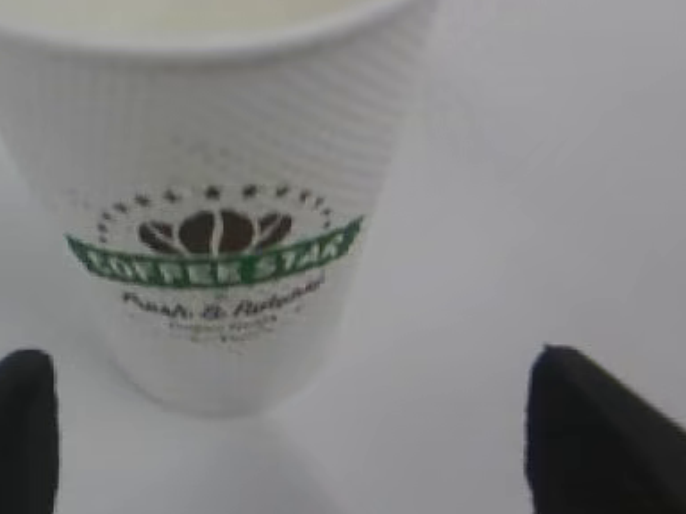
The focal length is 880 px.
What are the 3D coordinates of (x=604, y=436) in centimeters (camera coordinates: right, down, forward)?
(2.8, 1.9, 9.9)

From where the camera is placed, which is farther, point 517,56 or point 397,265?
point 517,56

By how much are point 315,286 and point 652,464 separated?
9.3cm

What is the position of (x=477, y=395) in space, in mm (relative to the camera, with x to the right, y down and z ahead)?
(32, 33, 215)

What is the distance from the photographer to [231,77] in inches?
4.55

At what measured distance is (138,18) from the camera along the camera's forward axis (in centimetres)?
18.9

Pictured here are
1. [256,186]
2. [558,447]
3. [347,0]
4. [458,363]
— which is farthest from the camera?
[458,363]

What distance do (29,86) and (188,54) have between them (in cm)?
2.7

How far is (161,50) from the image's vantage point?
110 millimetres

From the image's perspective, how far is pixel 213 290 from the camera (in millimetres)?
161

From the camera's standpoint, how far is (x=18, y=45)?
4.49 inches

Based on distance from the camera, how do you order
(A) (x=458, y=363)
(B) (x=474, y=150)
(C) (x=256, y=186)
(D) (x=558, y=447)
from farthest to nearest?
(B) (x=474, y=150), (A) (x=458, y=363), (C) (x=256, y=186), (D) (x=558, y=447)

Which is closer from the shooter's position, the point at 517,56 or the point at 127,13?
the point at 127,13

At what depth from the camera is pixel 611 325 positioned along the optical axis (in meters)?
0.232

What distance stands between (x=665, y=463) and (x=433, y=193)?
0.569ft

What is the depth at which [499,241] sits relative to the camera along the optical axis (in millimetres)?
249

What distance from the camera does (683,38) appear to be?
0.321 metres

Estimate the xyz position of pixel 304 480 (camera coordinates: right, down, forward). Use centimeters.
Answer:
(-0.9, 4.9, 19.7)

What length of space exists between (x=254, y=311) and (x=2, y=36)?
75 millimetres

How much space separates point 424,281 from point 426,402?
3.7 centimetres

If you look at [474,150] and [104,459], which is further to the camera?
[474,150]

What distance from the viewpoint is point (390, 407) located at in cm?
21.1

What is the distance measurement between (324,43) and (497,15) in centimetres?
22.6
